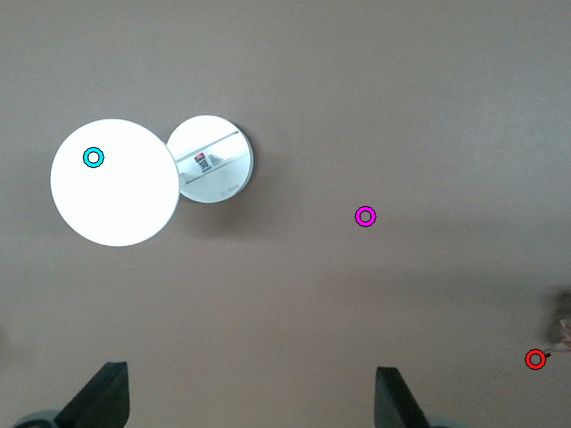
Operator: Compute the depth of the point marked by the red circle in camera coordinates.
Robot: 61.7 cm
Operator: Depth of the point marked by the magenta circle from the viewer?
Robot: 60.3 cm
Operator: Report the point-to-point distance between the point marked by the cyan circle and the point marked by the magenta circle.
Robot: 36.8 cm
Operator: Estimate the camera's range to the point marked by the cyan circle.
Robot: 38.2 cm
